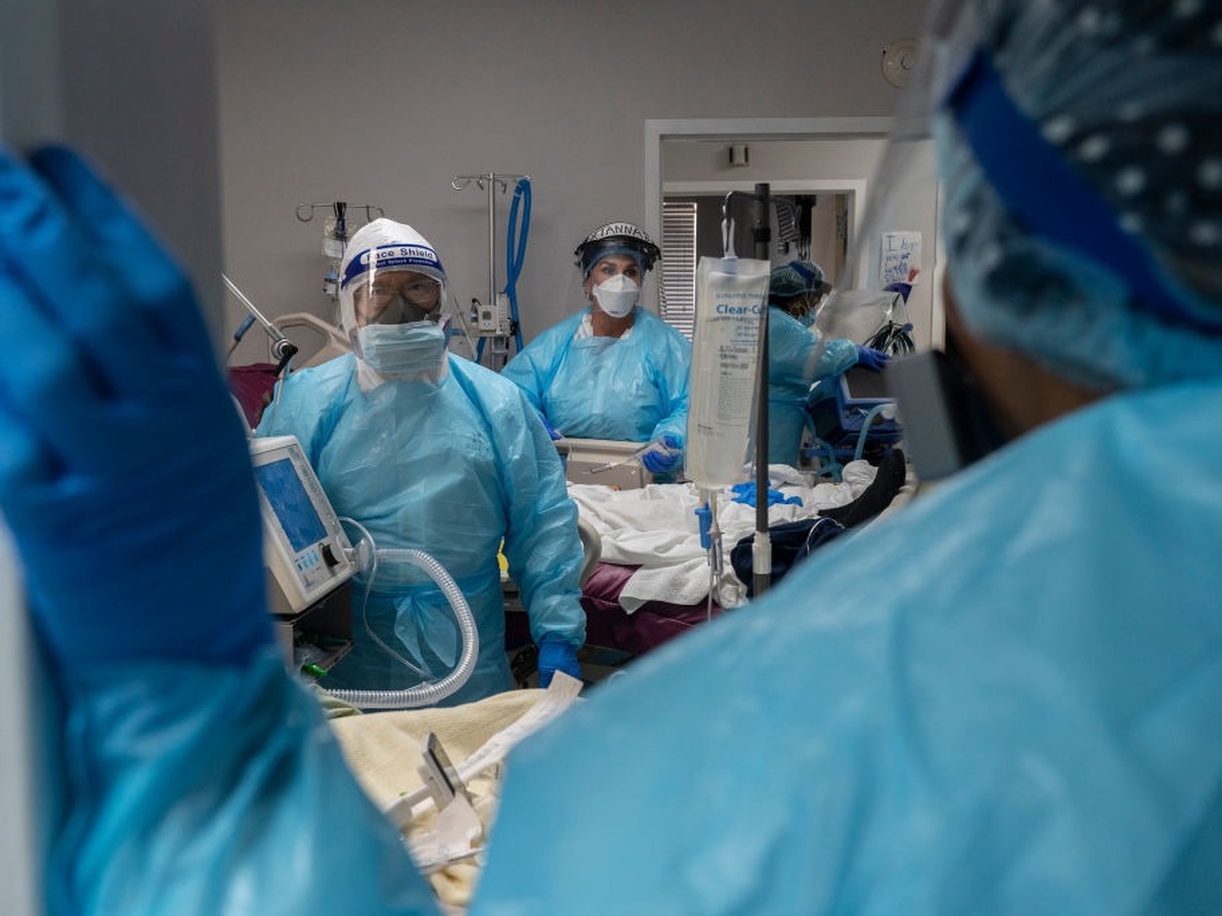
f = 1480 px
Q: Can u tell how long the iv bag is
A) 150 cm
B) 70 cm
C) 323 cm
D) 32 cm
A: D
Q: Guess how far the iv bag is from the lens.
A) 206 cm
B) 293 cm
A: A
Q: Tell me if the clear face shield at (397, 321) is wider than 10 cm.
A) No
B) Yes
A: B
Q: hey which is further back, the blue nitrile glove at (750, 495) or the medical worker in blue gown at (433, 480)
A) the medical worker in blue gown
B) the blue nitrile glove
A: B
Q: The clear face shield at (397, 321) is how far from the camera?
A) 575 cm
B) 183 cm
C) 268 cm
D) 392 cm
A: C
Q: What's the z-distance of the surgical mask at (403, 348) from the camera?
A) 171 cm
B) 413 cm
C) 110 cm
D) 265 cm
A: D
